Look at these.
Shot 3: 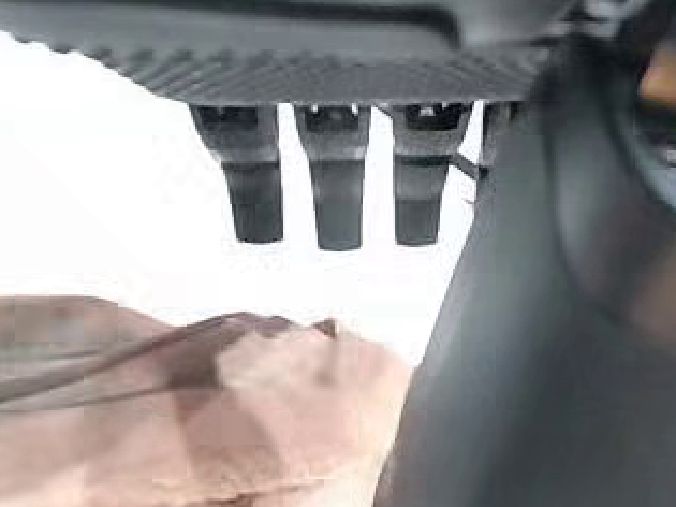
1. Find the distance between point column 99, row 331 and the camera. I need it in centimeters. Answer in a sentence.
It's 15.8 cm away.
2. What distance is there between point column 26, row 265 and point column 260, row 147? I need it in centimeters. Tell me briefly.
~13.5 cm
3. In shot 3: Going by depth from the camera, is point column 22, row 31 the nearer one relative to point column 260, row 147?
yes
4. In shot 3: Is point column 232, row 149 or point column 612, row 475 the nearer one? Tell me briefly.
Point column 612, row 475, it seems.
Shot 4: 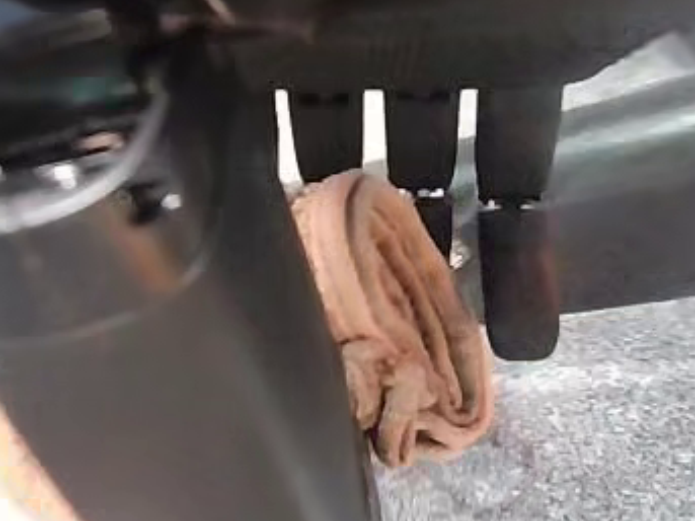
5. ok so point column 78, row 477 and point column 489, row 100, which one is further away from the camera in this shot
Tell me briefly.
Looks like point column 489, row 100.
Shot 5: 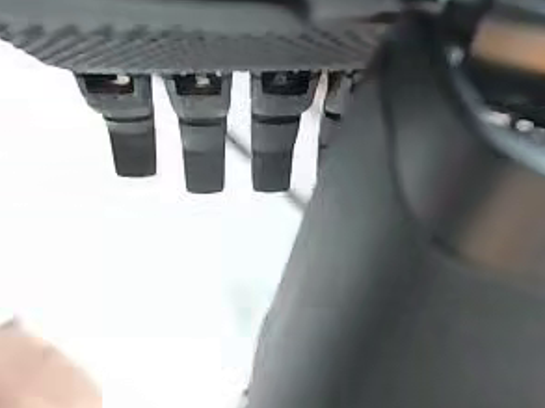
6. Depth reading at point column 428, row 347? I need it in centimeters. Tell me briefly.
Looks like 6.6 cm.
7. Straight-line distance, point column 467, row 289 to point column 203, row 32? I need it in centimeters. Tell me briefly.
About 4.3 cm apart.
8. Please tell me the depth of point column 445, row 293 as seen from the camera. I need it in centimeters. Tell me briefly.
About 6.2 cm.
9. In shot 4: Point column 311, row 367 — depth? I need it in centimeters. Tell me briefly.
Around 7.7 cm.
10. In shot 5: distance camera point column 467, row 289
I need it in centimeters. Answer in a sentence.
That's 6.1 cm.
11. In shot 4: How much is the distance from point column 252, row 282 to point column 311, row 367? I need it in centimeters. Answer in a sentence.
They're about 1.6 cm apart.
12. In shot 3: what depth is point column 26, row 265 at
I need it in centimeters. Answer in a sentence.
It's about 22.7 cm away.
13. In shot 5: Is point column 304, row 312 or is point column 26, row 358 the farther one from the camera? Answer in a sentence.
That's point column 26, row 358.
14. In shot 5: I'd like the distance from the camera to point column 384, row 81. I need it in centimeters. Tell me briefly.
Approximately 6.7 cm.
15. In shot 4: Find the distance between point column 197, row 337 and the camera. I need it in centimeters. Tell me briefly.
6.4 cm, roughly.
